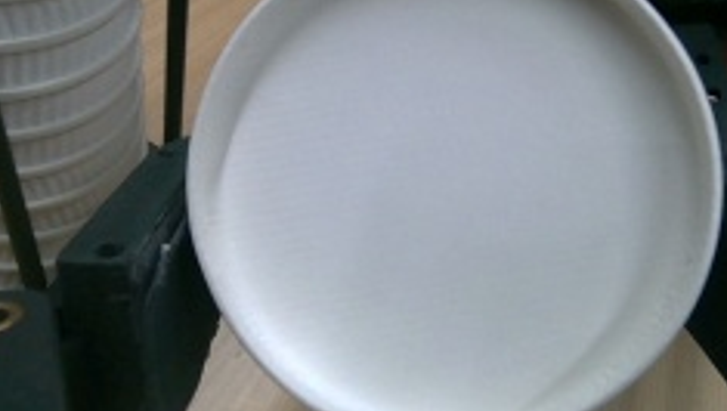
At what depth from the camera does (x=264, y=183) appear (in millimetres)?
79

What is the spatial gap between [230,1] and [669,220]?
35.2 cm

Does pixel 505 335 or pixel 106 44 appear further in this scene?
pixel 106 44

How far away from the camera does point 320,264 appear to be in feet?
0.26

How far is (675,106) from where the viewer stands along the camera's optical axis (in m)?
0.07

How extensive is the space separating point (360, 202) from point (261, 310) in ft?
0.06

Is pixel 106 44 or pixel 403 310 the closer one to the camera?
pixel 403 310

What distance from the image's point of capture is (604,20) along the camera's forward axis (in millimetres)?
74

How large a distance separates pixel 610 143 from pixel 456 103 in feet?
0.06

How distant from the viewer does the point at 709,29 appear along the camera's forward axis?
0.16 m

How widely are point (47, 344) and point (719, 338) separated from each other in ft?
0.25

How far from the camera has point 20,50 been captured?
0.16 m

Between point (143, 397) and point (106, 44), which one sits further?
point (106, 44)

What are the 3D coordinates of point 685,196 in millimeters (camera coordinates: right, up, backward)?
(36, 1, -75)

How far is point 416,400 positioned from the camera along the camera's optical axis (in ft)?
0.25

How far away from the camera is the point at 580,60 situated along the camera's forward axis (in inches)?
2.98

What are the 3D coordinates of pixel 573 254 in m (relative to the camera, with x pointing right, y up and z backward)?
(0.024, -0.006, -0.077)

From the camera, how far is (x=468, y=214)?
78 millimetres

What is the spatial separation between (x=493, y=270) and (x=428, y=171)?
0.044ft

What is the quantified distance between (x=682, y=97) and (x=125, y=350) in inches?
2.64

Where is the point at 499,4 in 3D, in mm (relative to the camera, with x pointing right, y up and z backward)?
(16, 23, -75)
